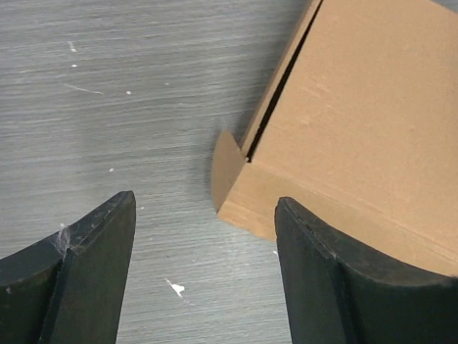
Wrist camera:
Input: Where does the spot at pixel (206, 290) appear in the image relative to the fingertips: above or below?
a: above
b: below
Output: b
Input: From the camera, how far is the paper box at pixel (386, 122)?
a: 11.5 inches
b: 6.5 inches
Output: a
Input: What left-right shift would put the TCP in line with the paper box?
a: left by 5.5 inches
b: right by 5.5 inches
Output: b
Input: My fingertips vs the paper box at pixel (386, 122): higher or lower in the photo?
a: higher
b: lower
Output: b
